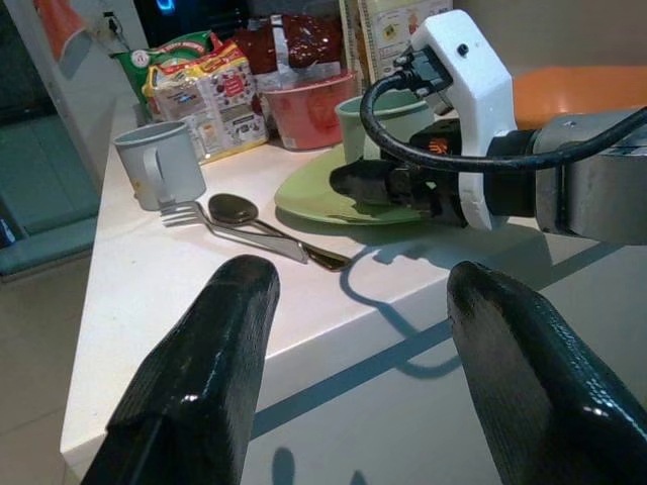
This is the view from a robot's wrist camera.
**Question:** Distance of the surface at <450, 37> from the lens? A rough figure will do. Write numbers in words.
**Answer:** One hundred ninety-nine millimetres.

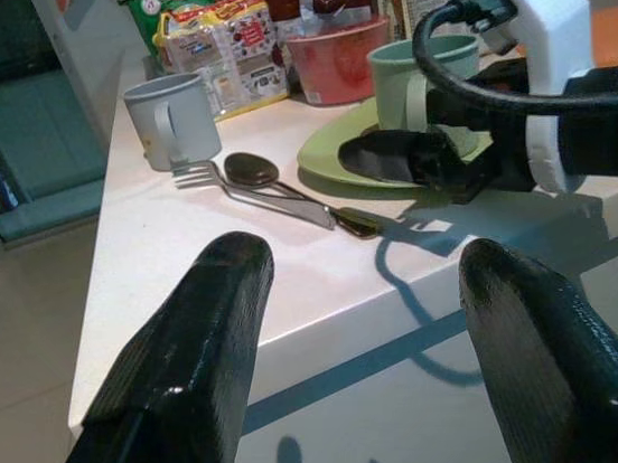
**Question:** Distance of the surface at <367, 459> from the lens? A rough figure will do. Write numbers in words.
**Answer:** Three hundred ten millimetres.

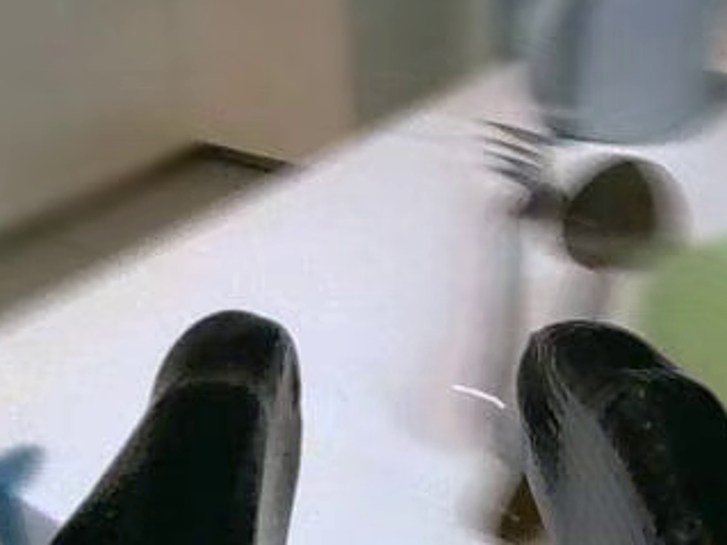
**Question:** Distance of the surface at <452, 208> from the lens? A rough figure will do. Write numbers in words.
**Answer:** Three hundred fifty millimetres.

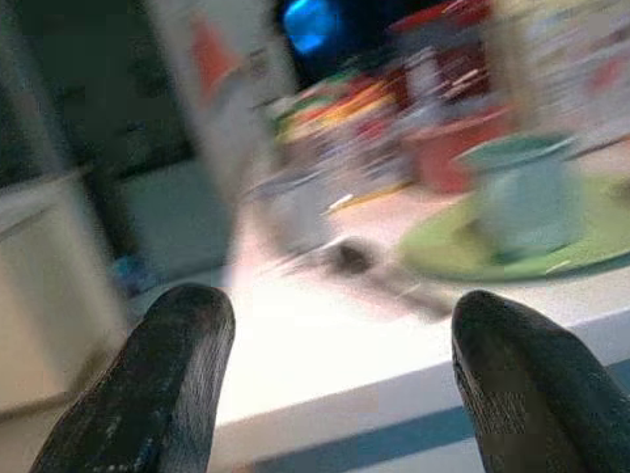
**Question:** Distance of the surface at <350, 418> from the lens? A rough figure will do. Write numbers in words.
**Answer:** Three hundred eighteen millimetres.

